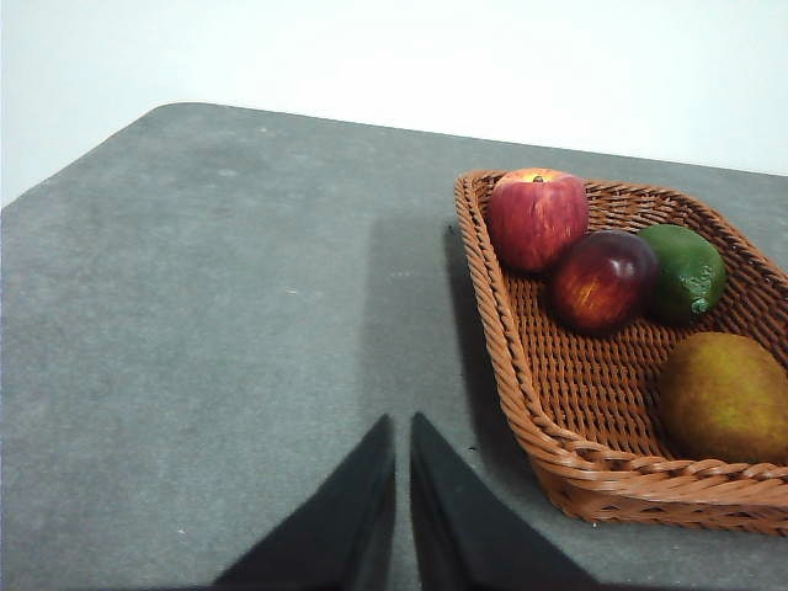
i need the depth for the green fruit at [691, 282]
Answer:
0.340 m
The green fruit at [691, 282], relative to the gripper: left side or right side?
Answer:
right
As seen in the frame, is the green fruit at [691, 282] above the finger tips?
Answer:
yes
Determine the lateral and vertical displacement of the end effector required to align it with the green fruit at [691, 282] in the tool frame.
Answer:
right by 0.173 m, down by 0.040 m
